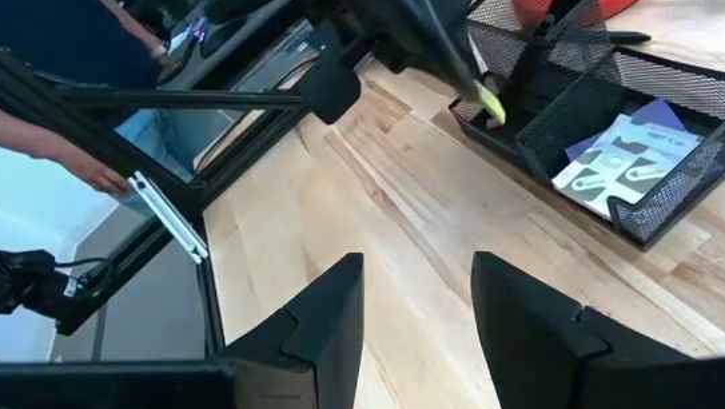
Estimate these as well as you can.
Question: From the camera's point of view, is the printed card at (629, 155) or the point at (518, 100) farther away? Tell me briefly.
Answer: The point at (518, 100) is the more distant one.

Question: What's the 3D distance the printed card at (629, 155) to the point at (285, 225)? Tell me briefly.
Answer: Around 36.4 centimeters.

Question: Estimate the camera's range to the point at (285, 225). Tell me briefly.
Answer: Roughly 52.0 centimeters from the viewpoint.

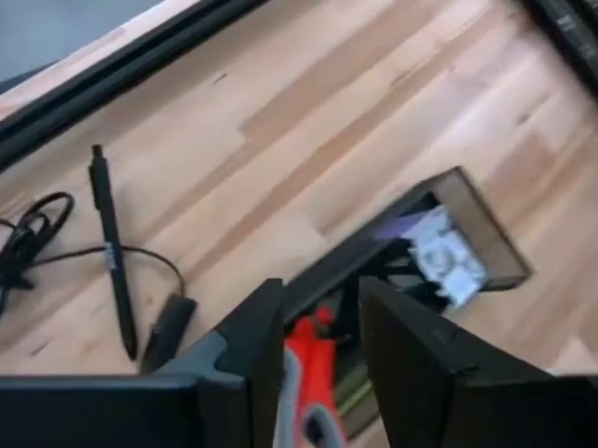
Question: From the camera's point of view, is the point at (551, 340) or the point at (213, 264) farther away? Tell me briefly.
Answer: The point at (551, 340) is the more distant one.

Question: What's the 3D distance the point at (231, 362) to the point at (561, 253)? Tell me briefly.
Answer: Around 42.3 centimeters.

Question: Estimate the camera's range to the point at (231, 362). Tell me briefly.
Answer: Roughly 6.1 centimeters from the viewpoint.

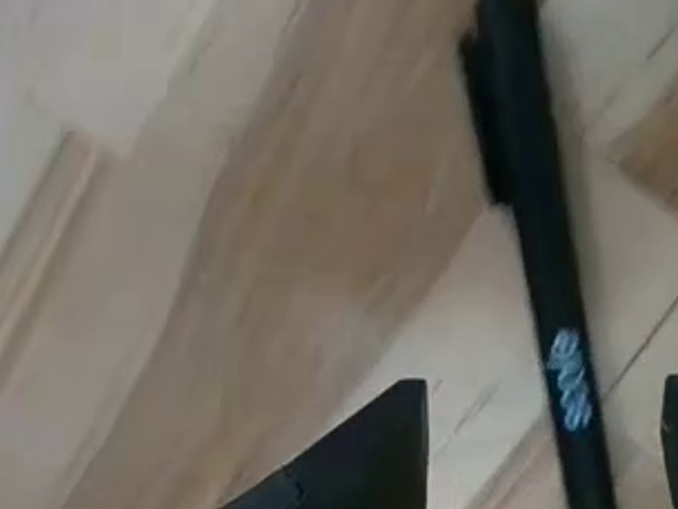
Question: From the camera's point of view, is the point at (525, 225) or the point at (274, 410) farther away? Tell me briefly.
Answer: The point at (274, 410) is the more distant one.

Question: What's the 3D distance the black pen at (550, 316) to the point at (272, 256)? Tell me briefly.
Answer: Around 5.1 centimeters.

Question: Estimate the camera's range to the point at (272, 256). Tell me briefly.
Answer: Roughly 13.4 centimeters from the viewpoint.

